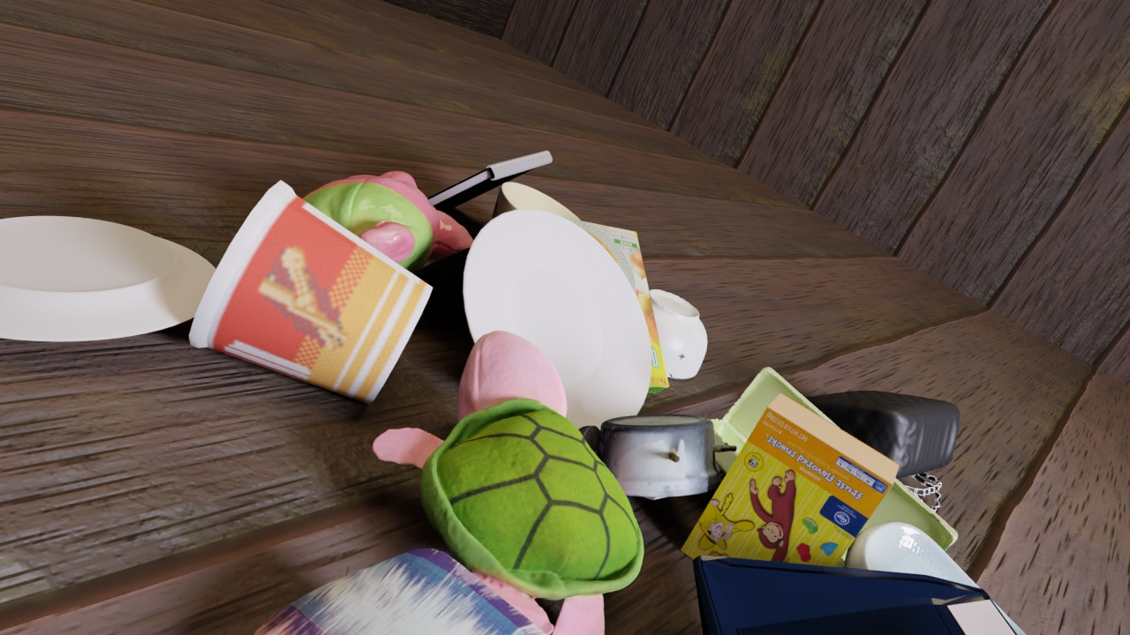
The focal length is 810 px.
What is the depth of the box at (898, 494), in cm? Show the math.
Edges: (752, 379), (947, 549)
True size ≈ 19.4 cm
Size in the image = √((947 - 752)² + (549 - 379)²) = 259 px
Depth = focal length · true size / size in the image = 810 · 19.4 / 259 = 60.7 cm
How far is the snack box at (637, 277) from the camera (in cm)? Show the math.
Edges: (585, 221), (664, 389)
True size ≈ 17.6 cm
Size in the image = √((664 - 585)² + (389 - 221)²) = 186 px
Depth = focal length · true size / size in the image = 810 · 17.6 / 186 = 76.6 cm
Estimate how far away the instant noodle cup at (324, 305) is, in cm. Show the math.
Edges: (222, 256), (400, 357)
True size ≈ 14.1 cm
Size in the image = √((400 - 222)² + (357 - 256)²) = 205 px
Depth = focal length · true size / size in the image = 810 · 14.1 / 205 = 55.7 cm
